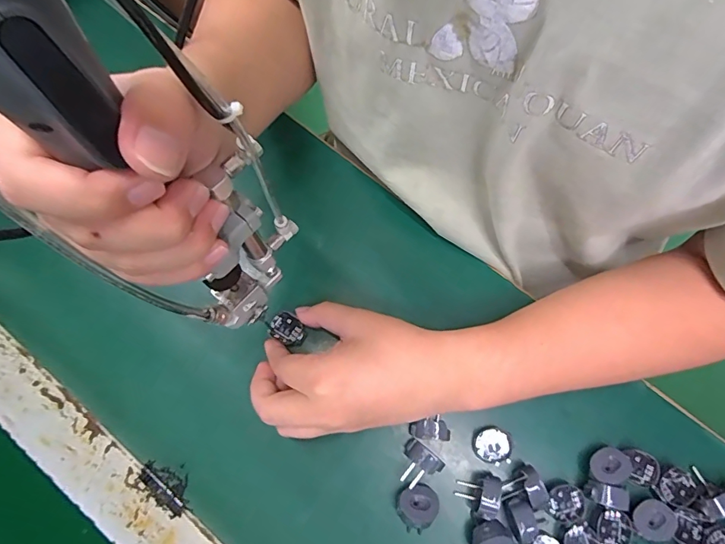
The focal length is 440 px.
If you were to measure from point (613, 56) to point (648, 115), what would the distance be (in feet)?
0.111

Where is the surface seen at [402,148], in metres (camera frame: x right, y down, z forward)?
(0.031, -0.091, 0.330)

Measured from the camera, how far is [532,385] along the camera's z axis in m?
0.296

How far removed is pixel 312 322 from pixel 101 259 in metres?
0.179

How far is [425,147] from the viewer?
1.059 feet

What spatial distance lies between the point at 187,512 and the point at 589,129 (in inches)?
14.46

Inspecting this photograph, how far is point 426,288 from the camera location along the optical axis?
36.8 centimetres

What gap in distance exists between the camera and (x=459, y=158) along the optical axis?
0.321 m

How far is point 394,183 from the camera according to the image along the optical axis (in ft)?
1.160

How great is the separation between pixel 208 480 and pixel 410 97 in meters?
0.313

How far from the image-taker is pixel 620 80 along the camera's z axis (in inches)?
7.81

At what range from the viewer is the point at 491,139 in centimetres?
28.4

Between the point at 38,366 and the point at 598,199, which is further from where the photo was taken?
the point at 38,366

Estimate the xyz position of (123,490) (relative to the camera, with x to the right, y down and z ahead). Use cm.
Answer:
(-17.6, 16.3, 33.9)

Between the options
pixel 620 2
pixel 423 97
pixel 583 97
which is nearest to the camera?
pixel 620 2

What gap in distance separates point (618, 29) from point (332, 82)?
0.697ft

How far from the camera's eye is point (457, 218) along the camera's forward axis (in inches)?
14.03

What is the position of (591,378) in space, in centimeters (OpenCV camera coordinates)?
(16.4, 7.6, 30.3)

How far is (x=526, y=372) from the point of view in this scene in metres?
0.292

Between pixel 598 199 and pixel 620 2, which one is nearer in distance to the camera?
pixel 620 2

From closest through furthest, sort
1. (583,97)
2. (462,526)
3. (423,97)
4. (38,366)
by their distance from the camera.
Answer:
(583,97) → (423,97) → (462,526) → (38,366)

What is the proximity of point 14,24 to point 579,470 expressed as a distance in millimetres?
393
